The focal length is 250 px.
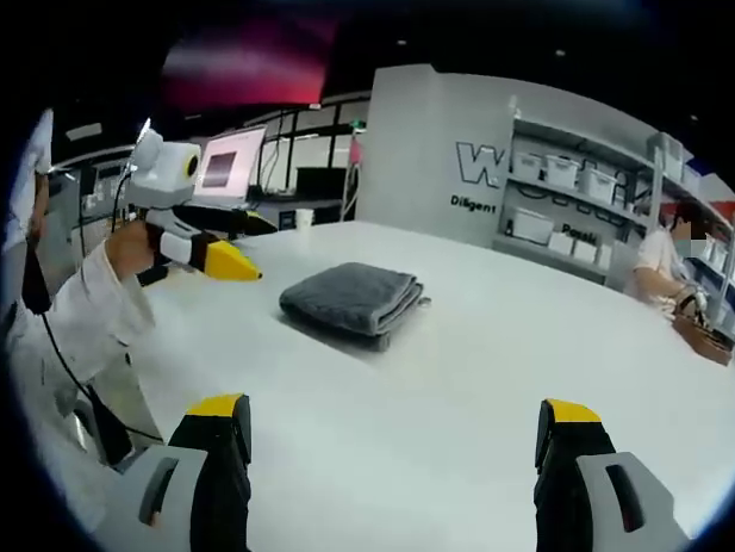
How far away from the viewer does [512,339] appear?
356 mm

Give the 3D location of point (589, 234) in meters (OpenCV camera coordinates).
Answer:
(2.180, -0.446, 1.762)

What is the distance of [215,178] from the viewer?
26.68 inches

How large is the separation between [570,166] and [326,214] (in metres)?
2.599

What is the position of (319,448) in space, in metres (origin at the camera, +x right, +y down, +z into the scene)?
(-0.043, 0.145, 0.175)

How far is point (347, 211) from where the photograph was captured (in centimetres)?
307.9

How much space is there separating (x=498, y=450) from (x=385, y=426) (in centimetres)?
11.2

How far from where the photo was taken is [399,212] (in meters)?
2.895

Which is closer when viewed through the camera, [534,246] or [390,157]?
[534,246]

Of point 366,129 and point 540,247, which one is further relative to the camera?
point 366,129

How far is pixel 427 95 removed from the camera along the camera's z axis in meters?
2.375

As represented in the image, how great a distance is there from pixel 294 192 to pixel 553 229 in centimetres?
310.6

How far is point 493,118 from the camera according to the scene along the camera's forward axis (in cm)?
208.6

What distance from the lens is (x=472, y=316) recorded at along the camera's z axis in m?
0.427

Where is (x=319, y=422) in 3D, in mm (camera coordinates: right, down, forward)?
(-46, 135, 203)

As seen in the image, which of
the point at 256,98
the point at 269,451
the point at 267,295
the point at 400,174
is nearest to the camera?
the point at 269,451

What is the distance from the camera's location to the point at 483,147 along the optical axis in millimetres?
2239

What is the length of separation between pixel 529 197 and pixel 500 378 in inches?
96.33

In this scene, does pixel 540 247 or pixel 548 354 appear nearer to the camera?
pixel 548 354

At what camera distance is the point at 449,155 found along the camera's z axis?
8.036 feet

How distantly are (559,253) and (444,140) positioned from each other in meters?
1.700

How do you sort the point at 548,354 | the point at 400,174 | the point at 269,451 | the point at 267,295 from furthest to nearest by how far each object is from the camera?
1. the point at 400,174
2. the point at 267,295
3. the point at 548,354
4. the point at 269,451

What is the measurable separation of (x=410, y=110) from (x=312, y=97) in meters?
2.529
